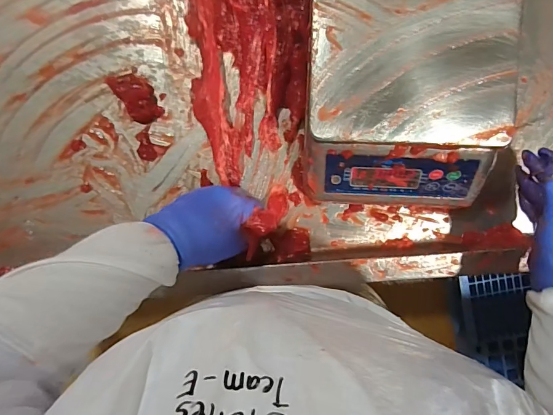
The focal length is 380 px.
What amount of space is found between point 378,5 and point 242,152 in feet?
0.833

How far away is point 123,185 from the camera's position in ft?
1.860

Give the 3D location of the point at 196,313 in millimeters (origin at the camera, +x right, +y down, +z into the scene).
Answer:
(-50, 67, 254)

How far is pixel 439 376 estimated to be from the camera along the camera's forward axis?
22.6 cm

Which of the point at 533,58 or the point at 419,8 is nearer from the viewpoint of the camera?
the point at 419,8

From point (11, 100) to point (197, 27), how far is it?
279mm

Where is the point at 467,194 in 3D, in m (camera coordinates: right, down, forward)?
(0.248, -0.017, 0.465)

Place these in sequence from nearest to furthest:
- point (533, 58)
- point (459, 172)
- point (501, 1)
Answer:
point (501, 1) → point (459, 172) → point (533, 58)

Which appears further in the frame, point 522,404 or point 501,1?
point 501,1

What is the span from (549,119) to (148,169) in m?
0.565

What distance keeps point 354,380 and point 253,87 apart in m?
0.430

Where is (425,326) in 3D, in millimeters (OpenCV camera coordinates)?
(489, 385, 1189)

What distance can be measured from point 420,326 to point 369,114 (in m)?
0.987

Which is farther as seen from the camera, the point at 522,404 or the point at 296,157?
the point at 296,157

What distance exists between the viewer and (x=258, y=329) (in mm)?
236

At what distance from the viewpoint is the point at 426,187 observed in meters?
0.465

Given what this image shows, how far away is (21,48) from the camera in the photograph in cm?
58.4

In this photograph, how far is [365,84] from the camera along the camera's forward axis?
0.401 meters

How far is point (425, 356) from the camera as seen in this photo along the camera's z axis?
9.84 inches

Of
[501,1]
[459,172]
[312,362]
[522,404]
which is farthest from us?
[459,172]

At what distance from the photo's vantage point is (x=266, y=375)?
20.0 centimetres

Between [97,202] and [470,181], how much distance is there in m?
0.506

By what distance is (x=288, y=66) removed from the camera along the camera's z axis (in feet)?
1.702
